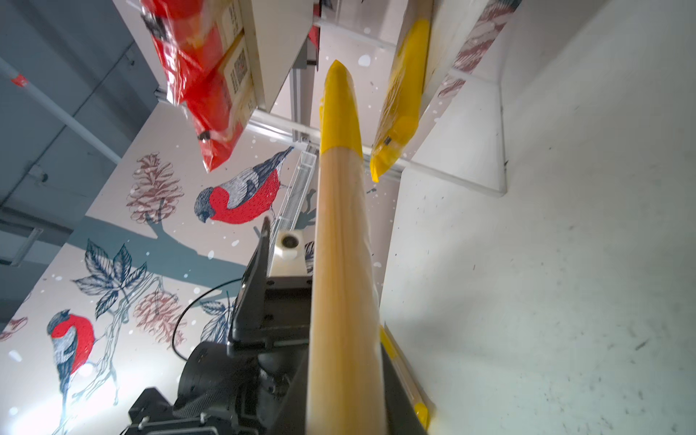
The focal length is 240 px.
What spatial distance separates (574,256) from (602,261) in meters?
0.02

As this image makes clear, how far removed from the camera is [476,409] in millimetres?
274

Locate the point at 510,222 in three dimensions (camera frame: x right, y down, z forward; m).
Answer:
(0.201, 0.010, 0.301)

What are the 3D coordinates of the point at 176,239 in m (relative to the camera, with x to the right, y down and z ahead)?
(-0.532, 0.076, 0.764)

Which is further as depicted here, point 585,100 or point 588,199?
point 585,100

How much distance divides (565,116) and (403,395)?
0.33 metres

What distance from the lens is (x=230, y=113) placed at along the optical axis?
0.745 ft

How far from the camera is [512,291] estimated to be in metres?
0.27

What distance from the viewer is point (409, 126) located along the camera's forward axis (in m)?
0.22

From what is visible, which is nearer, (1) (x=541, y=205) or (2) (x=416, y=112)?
(2) (x=416, y=112)

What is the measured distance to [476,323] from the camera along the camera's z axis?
312 mm

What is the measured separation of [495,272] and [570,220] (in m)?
0.10

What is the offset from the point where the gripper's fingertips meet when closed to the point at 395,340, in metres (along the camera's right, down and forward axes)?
(0.109, 0.215, 0.454)

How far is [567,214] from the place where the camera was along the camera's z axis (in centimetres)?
23.3

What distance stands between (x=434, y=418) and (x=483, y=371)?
121mm

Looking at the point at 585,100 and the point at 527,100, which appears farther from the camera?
the point at 527,100

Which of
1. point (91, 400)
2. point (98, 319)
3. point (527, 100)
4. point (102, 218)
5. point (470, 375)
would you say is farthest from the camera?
point (102, 218)

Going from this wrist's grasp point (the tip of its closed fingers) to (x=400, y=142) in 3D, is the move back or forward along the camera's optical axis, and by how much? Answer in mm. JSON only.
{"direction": "forward", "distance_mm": 141}

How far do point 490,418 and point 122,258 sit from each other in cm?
94.0

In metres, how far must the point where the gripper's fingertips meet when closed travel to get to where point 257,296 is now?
0.12

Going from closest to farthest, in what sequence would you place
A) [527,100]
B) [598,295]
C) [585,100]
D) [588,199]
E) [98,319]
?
1. [598,295]
2. [588,199]
3. [585,100]
4. [527,100]
5. [98,319]

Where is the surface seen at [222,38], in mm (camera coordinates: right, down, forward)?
(-96, -127, 189)

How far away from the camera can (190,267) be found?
29.31 inches

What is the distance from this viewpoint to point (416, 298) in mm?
501

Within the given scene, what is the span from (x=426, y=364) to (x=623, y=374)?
27.3 cm

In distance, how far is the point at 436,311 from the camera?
0.41 m

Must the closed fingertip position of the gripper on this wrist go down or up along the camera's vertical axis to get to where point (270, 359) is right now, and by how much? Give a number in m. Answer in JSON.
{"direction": "down", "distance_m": 0.068}
